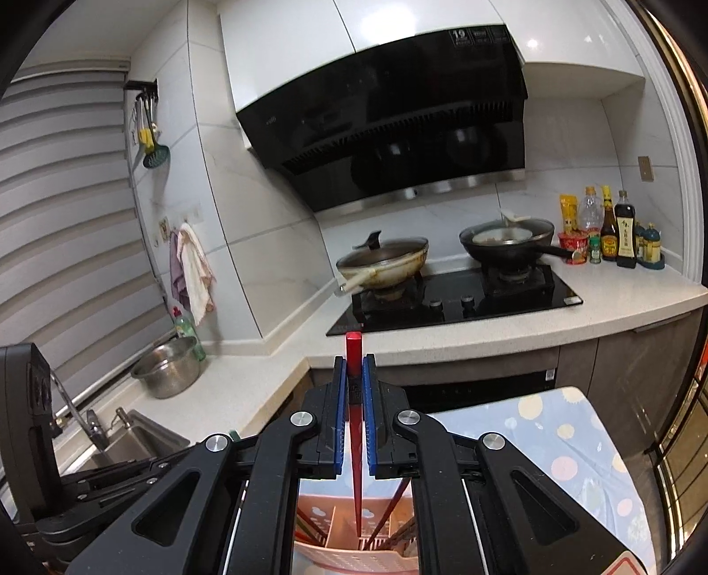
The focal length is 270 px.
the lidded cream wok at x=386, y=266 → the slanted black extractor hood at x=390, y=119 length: 0.44 m
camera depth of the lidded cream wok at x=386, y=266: 0.80 m
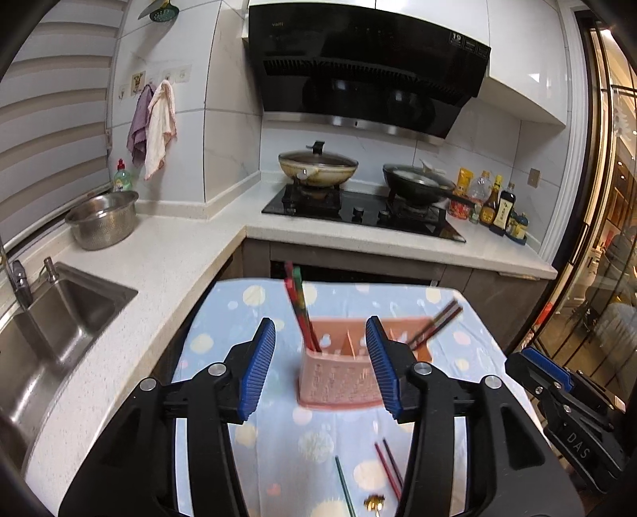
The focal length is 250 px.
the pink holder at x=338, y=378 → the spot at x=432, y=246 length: 0.60 m
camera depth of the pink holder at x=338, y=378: 0.28 m
